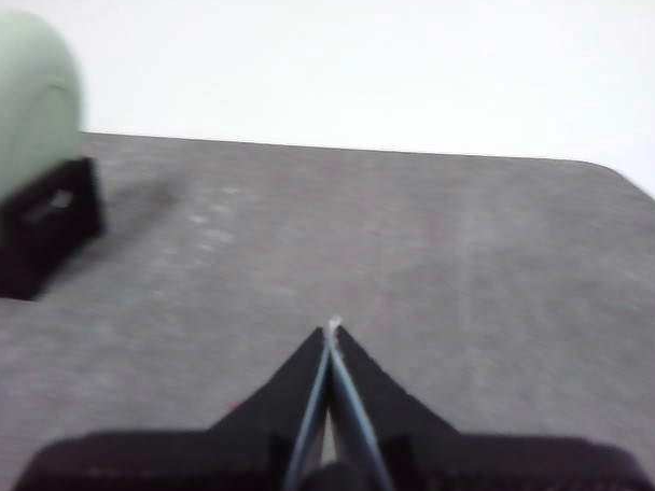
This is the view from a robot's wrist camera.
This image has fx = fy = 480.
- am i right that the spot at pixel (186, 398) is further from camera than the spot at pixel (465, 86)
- No
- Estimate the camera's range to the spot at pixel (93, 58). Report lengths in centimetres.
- 69.8 cm
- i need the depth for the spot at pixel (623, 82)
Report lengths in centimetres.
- 67.5 cm
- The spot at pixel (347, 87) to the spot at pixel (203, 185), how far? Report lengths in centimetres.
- 26.0 cm
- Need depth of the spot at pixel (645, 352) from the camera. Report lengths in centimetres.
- 36.1 cm
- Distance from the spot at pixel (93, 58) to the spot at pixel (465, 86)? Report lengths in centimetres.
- 53.2 cm
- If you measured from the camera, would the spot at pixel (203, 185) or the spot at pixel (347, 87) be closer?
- The spot at pixel (203, 185)
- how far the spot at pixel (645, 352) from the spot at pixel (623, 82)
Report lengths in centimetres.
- 47.3 cm
